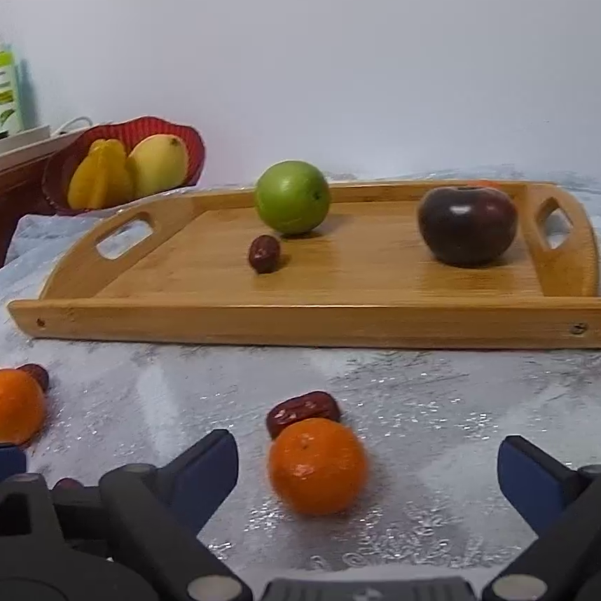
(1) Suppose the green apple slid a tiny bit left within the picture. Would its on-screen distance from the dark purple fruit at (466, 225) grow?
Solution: Yes
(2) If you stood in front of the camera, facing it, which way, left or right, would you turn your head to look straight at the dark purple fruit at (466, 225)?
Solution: Left
